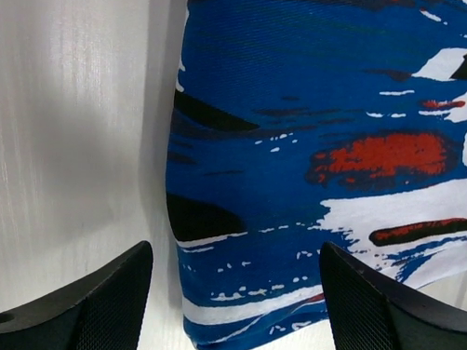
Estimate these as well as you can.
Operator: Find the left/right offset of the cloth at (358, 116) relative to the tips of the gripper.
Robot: 2.5 in right, approximately.
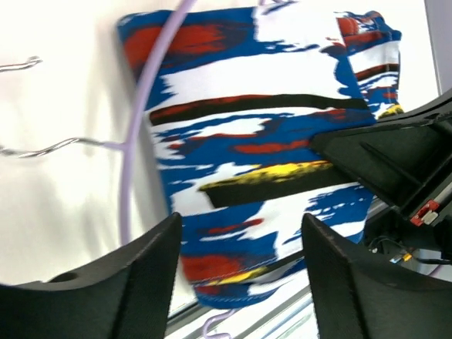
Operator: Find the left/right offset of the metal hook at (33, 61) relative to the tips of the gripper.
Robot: 5.7 in left, approximately.
